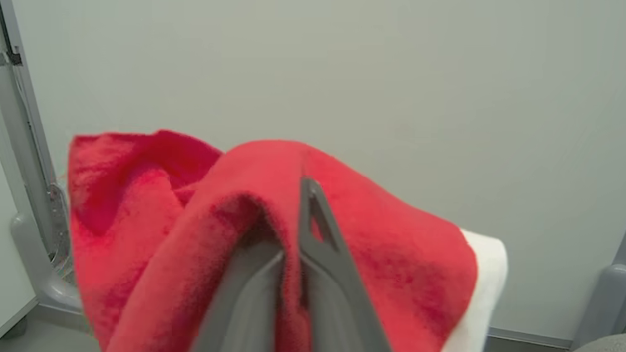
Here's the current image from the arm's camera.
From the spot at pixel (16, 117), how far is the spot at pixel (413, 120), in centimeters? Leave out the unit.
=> 66.9
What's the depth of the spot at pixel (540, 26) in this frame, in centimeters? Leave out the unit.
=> 50.4
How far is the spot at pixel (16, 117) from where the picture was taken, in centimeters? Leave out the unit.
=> 66.4
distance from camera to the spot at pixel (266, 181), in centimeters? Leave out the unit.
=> 9.5
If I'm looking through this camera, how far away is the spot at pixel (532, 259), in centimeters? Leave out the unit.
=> 63.9
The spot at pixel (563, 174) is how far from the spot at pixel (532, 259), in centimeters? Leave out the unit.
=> 14.1
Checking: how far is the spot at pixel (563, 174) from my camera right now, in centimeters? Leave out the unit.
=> 57.8
